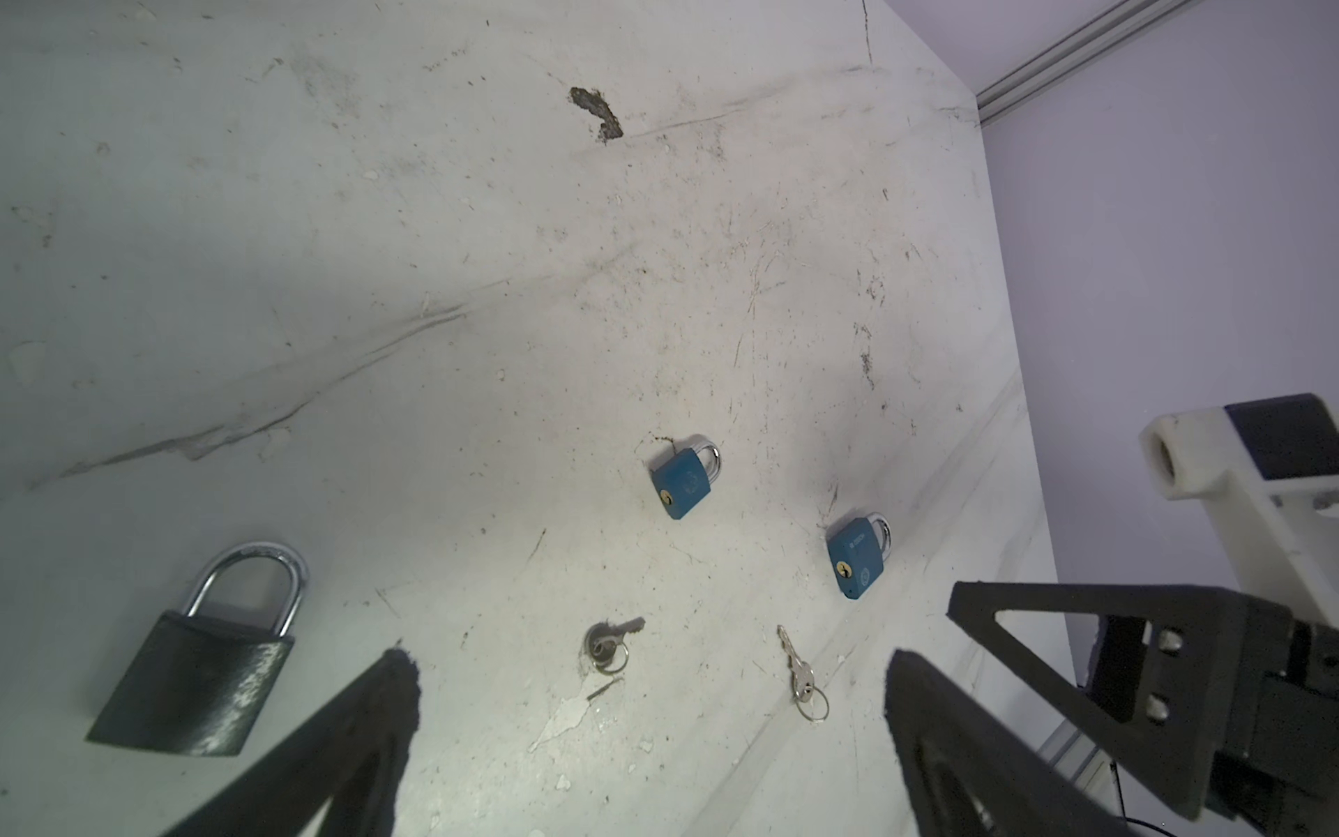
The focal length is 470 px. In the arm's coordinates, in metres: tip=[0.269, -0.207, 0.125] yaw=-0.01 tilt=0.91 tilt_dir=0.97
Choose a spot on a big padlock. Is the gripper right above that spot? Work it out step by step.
Big padlock: at (192, 690)
Going straight down, the gripper lands at: (486, 617)
Error right in the picture ~ -0.079 m
Error up in the picture ~ -0.010 m
Picture right, in the arm's axes = (cos(yaw), sin(yaw)) = (cos(-0.01), sin(-0.01)) = (1.000, -0.010)
Picture up, in the arm's axes = (-sin(yaw), cos(yaw)) = (0.010, 1.000)
Move = error right * picture right + error up * picture up = -0.079 * (1.000, -0.010) + (-0.010) * (0.010, 1.000) = (-0.079, -0.009) m
Target = tip + move = (0.269, -0.207) + (-0.079, -0.009) = (0.190, -0.216) m
Distance to move = sqrt((-0.079)**2 + (-0.009)**2) = 0.080 m
Lined up (within 0.02 m)? 0.080 >= 0.02, so no
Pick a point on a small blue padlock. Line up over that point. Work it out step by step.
Small blue padlock: at (858, 553)
Going straight down, the gripper lands at: (486, 617)
Error right in the picture ~ 0.226 m
Error up in the picture ~ 0.017 m
Picture right, in the arm's axes = (cos(yaw), sin(yaw)) = (cos(-0.01), sin(-0.01)) = (1.000, -0.010)
Picture up, in the arm's axes = (-sin(yaw), cos(yaw)) = (0.010, 1.000)
Move = error right * picture right + error up * picture up = 0.226 * (1.000, -0.010) + 0.017 * (0.010, 1.000) = (0.226, 0.015) m
Target = tip + move = (0.269, -0.207) + (0.226, 0.015) = (0.495, -0.192) m
Distance to move = sqrt(0.226**2 + 0.015**2) = 0.226 m
Lined up already (within 0.02 m)? 0.226 >= 0.02, so no
